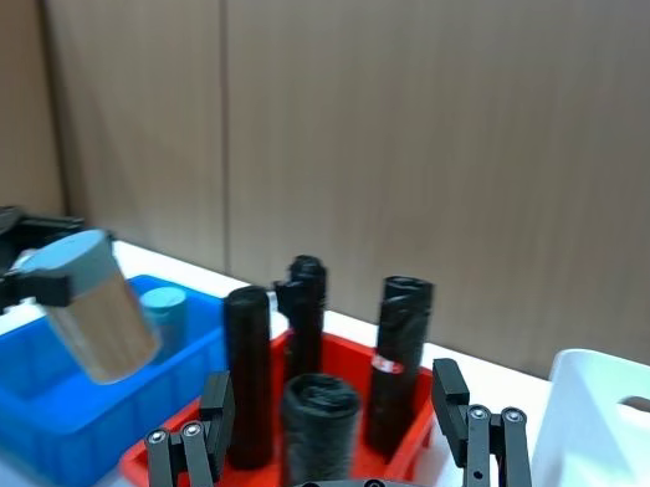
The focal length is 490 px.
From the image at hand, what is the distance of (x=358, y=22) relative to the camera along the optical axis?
1.892 feet

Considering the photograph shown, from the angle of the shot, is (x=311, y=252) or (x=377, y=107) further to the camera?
(x=311, y=252)

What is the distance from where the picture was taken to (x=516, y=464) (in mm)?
127

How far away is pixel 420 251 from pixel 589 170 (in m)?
0.214

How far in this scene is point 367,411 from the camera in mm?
468

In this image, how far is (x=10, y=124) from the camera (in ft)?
2.699

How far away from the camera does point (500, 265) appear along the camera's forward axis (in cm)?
58.4

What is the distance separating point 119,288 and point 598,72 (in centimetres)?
47.5

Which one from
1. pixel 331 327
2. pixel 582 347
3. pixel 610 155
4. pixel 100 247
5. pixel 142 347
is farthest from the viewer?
pixel 331 327

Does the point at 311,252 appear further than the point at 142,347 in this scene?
Yes

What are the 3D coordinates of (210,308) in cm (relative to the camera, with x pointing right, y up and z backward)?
(-13.5, -7.7, -58.0)

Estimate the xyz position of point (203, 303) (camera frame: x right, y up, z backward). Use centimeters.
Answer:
(-14.3, -7.1, -57.8)

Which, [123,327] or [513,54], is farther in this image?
[513,54]

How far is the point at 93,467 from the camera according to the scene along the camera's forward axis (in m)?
0.410

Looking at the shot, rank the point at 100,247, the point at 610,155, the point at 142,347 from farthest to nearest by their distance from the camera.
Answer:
the point at 610,155 → the point at 142,347 → the point at 100,247

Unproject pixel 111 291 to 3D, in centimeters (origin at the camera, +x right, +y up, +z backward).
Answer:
(-12.2, -2.7, -27.9)

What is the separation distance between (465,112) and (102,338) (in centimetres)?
44.3

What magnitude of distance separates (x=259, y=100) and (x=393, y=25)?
8.48 inches

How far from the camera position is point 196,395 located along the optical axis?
0.514 m

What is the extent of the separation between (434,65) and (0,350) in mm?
543

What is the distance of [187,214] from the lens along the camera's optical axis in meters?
0.813

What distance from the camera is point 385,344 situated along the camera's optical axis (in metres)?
0.437

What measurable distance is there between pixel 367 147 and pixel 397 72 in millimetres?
98
